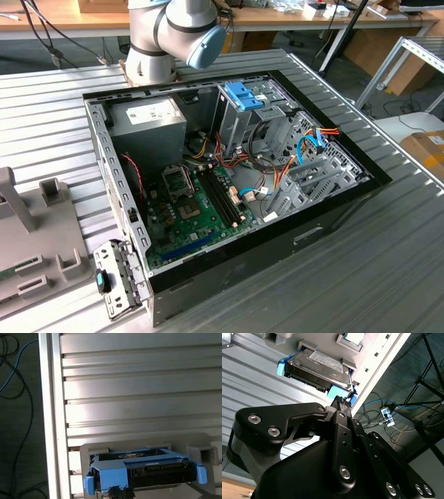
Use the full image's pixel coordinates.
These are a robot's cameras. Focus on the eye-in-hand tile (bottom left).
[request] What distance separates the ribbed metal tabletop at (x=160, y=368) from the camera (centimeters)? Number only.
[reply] 36.9
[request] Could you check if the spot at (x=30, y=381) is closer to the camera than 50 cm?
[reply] No.
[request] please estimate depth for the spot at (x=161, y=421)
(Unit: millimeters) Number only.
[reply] 365
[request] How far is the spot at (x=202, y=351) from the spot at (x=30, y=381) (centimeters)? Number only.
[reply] 100.8
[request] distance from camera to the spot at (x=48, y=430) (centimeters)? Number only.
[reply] 35.9
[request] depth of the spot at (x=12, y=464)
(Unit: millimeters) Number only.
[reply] 1154
